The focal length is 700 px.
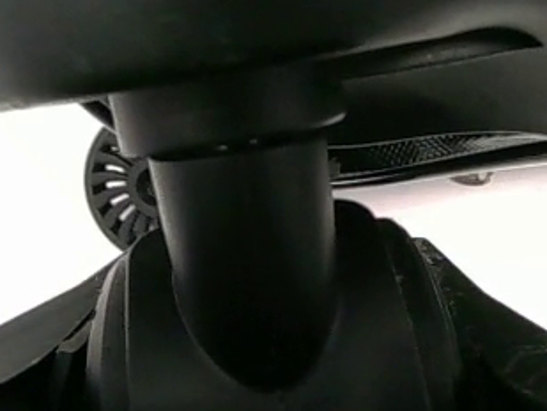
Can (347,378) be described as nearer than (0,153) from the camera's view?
Yes

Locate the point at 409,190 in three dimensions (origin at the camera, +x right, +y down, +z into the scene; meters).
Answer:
(0.053, -0.006, 0.262)

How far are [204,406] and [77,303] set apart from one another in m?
0.034

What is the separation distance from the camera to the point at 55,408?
0.077 metres

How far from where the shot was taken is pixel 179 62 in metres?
0.061

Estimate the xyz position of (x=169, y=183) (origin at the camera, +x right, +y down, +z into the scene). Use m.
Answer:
(-0.011, -0.002, 0.073)

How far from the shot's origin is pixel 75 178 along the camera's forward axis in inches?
10.03

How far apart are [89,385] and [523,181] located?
0.224m

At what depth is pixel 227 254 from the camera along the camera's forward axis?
7.4cm

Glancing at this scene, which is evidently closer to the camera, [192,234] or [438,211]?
[192,234]

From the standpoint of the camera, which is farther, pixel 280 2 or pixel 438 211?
pixel 438 211

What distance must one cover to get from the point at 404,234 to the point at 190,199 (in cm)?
3.1

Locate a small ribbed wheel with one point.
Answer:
[121,188]

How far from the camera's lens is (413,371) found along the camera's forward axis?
7.8 centimetres

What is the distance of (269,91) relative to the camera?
67 mm

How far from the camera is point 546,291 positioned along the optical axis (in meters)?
0.276

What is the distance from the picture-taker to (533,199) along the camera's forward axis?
269mm
